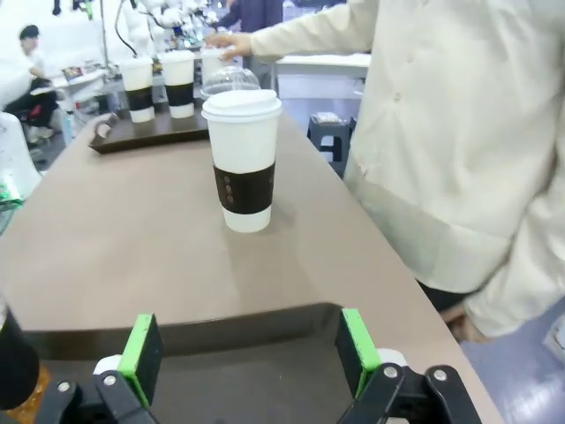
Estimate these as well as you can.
<question>Is there a white cup in this image? Answer yes or no.</question>
<answer>Yes</answer>
<question>Who is nearer to the camera, the spot at pixel (x=312, y=350) or the spot at pixel (x=350, y=339)?</question>
<answer>The spot at pixel (x=350, y=339)</answer>
